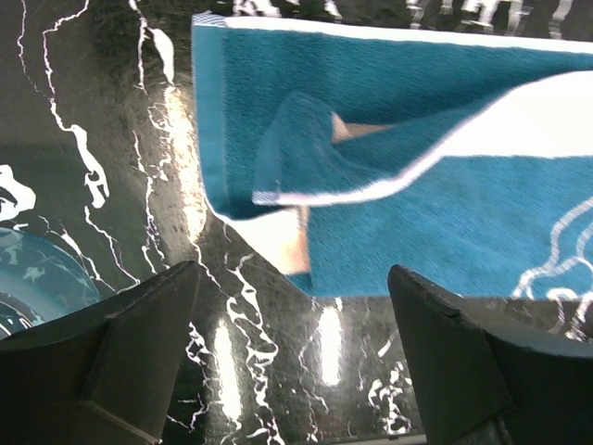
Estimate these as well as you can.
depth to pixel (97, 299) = 10.2 in.
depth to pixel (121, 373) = 3.4 in.
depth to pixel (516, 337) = 2.9 in.
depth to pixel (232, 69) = 7.8 in.
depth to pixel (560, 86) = 8.4 in.
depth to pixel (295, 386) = 12.9 in.
